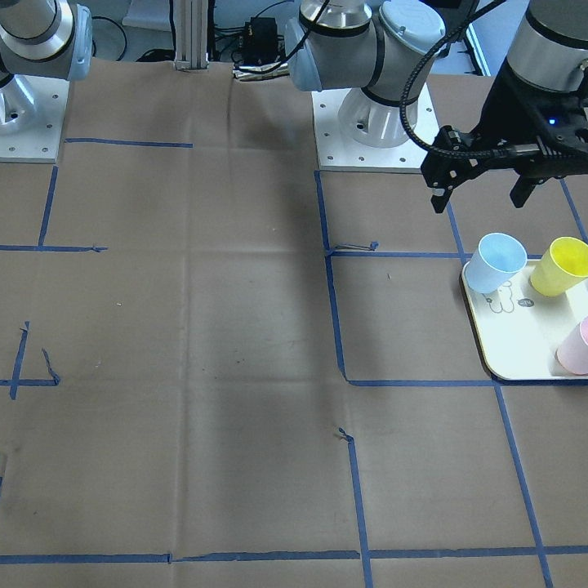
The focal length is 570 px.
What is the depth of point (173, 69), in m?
1.18
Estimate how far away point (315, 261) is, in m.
0.98
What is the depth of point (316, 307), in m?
0.93
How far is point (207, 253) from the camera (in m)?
0.97
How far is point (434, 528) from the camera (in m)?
0.77
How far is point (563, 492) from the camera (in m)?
0.80
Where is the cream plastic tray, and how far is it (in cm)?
(520, 330), 92.2 cm
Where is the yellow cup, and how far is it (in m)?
(567, 260), 0.945 m
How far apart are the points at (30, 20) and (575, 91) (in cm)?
69.0
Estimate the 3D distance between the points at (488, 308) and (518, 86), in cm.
53.1
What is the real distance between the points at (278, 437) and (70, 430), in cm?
29.7
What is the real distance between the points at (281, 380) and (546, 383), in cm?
41.0
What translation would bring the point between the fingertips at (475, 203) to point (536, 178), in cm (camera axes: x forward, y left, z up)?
-4.3, -4.4, 1.9
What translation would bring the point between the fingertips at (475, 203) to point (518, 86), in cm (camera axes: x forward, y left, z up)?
-14.9, 2.8, 7.5
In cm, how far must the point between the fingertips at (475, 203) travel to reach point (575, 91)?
17.8
